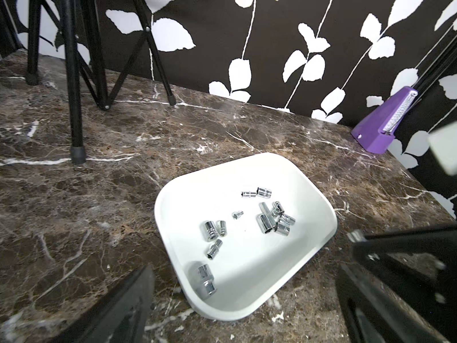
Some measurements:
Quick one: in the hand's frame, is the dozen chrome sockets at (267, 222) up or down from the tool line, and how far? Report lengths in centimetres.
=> down by 12.8 cm
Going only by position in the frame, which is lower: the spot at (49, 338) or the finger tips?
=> the spot at (49, 338)
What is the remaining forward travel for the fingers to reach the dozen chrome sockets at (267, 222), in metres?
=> 0.177 m
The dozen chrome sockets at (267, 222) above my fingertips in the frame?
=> yes
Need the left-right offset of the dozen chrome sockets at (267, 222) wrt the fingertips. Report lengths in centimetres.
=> right by 3.3 cm
